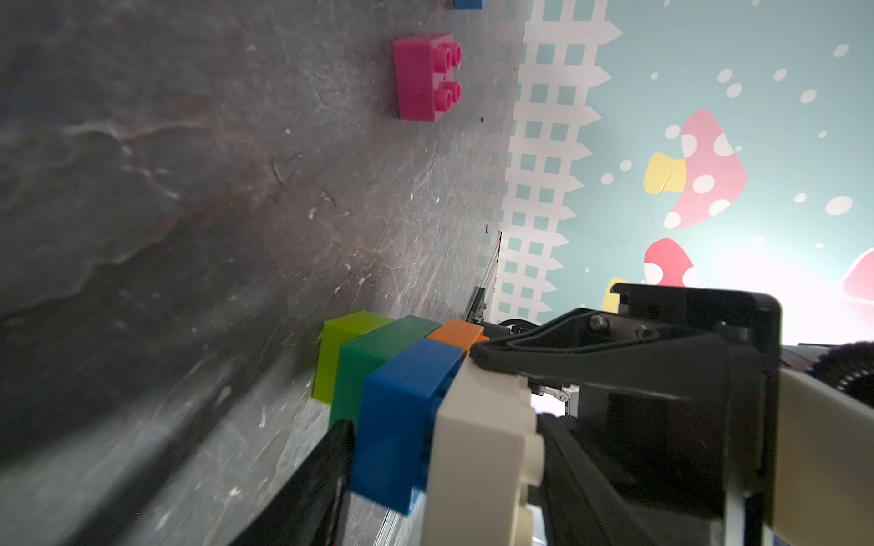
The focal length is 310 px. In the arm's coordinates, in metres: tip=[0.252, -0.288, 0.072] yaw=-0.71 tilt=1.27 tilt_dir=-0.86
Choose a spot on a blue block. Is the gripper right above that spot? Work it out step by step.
Blue block: at (393, 411)
Going straight down, the gripper lands at: (283, 385)
Gap right in the image ≈ -0.004 m
Gap up in the image ≈ 0.014 m (measured in the arm's xy plane; from this camera angle, the point appears below the landing spot)
Image right, in the arm's axes = (cos(yaw), sin(yaw)) = (cos(-0.71), sin(-0.71)) = (0.758, -0.652)
Image up, in the arm's axes = (-sin(yaw), cos(yaw)) = (0.652, 0.758)
Move = gap right · image right + gap up · image up = -0.004 · (0.758, -0.652) + 0.014 · (0.652, 0.758) = (0.006, 0.013) m
New position = tip + move = (0.252, -0.288) + (0.006, 0.013) = (0.258, -0.275) m
Distance to move = √(0.006² + 0.013²) = 0.014 m
Lined up (within 0.02 m)? 0.014 < 0.02, so yes
